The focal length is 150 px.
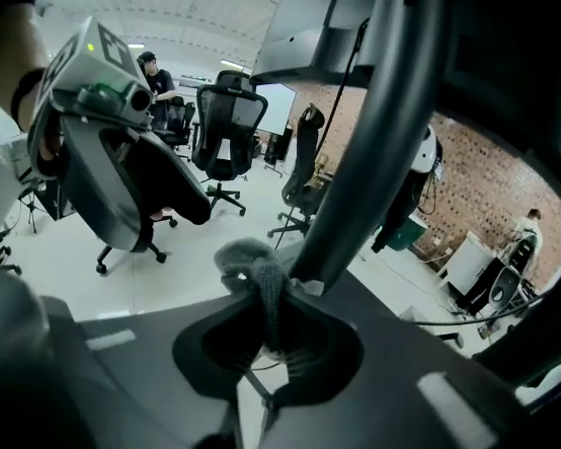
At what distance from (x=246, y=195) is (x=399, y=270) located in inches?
87.58

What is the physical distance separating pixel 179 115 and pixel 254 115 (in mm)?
2188

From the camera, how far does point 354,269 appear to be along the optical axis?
143.7 cm

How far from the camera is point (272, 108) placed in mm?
2226

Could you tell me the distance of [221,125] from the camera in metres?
0.974

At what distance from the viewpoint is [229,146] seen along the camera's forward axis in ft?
3.471

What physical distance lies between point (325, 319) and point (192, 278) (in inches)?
38.63

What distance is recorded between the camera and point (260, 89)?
6.130ft

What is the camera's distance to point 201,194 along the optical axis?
0.372 feet

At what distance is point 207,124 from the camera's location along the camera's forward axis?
94.5 cm

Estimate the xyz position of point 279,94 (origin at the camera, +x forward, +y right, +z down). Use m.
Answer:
(2.134, 0.010, -2.243)

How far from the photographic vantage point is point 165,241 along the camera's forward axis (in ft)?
3.113

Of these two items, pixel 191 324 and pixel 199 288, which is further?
pixel 199 288

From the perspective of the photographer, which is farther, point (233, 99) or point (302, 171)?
point (302, 171)

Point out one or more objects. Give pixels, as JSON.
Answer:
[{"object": "TV stand post", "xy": [370, 157]}, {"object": "grey cloth", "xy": [250, 262]}]

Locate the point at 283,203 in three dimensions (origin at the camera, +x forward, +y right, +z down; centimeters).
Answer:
(218.6, 3.8, -30.6)

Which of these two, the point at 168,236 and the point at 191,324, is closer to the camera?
the point at 191,324

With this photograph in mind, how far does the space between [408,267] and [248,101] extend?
8.720 ft
